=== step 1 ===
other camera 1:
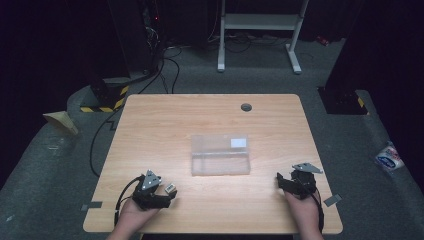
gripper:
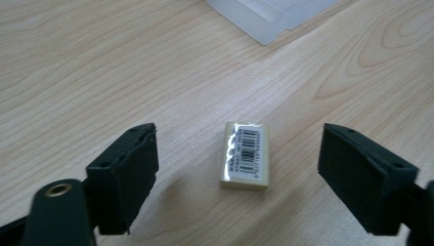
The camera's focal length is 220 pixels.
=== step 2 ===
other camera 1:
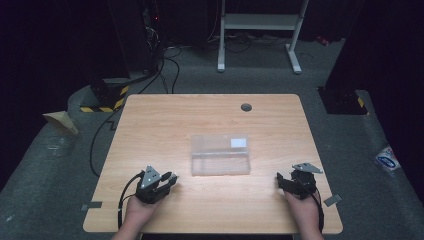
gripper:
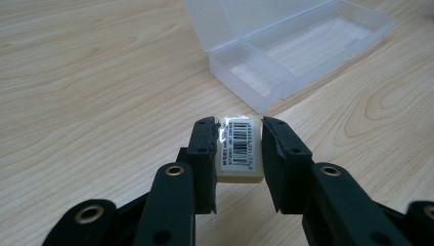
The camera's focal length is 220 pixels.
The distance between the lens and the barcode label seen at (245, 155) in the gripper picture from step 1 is 111 mm.
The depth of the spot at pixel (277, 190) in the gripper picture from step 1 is 112 mm.
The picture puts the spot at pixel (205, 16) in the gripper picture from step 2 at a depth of 198 mm.
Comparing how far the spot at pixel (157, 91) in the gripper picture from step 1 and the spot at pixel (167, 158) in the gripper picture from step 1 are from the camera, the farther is the spot at pixel (157, 91) in the gripper picture from step 1.
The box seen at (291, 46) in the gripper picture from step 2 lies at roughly 245 mm from the camera.
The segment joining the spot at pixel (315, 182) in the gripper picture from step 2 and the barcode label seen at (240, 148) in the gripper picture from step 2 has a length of 38 mm.
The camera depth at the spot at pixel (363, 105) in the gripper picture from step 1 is 138 mm.
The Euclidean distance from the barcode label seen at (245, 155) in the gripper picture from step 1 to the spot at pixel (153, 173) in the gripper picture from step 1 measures 46 mm.
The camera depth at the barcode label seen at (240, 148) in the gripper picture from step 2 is 99 mm.
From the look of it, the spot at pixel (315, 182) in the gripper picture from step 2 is 67 mm from the camera.
